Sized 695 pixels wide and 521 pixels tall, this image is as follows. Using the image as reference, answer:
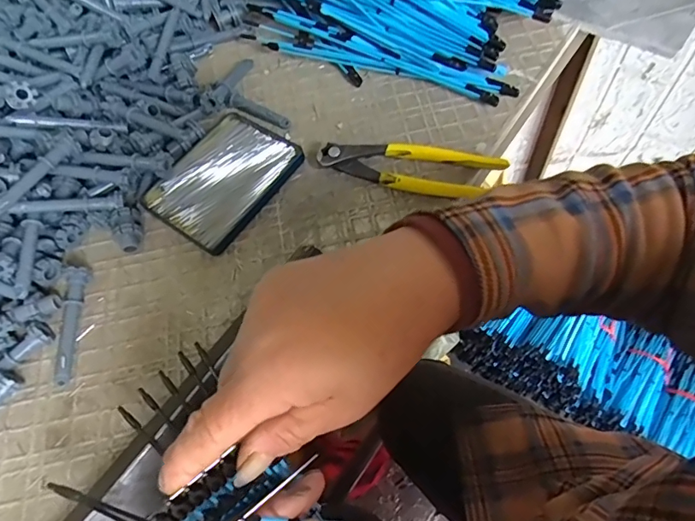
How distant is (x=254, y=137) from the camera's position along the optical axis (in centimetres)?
46.7

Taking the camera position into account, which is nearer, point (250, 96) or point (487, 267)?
point (487, 267)

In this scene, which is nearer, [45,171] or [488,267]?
[488,267]

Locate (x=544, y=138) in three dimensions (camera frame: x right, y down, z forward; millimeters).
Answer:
(363, -225, 873)

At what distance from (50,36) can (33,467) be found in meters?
0.398

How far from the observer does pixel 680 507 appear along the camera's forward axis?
213 millimetres

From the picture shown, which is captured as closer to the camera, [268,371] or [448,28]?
[268,371]

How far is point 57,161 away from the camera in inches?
16.47

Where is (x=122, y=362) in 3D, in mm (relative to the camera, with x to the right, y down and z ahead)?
(-175, 80, 381)

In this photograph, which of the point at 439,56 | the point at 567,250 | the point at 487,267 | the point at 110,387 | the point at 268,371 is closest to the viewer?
the point at 268,371

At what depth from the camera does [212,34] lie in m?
0.538

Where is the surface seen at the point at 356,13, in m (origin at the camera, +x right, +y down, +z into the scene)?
(0.009, -0.253, 0.491)

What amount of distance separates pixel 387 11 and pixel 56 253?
1.269ft

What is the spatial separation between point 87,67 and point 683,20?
0.584m

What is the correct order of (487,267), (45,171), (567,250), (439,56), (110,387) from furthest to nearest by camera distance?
(439,56) → (45,171) → (110,387) → (567,250) → (487,267)

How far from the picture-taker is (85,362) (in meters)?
0.384

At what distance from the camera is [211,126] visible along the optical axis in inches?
19.12

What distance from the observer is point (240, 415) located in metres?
0.187

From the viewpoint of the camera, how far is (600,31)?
0.489 m

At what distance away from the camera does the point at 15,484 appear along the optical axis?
0.346 metres

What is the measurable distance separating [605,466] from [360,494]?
65.1 centimetres

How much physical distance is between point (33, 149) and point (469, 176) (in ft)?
1.300

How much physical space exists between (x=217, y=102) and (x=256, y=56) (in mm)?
98
